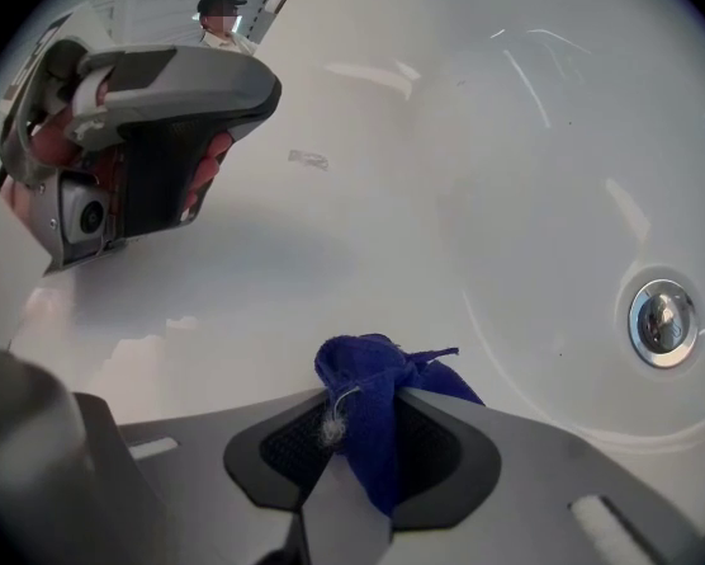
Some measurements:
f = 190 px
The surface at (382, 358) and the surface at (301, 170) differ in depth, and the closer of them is the surface at (382, 358).
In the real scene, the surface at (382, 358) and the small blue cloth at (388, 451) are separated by 5 centimetres, point to point.
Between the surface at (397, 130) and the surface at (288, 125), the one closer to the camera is the surface at (288, 125).
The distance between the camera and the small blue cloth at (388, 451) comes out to 8 centimetres.
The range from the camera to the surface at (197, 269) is 14 centimetres.
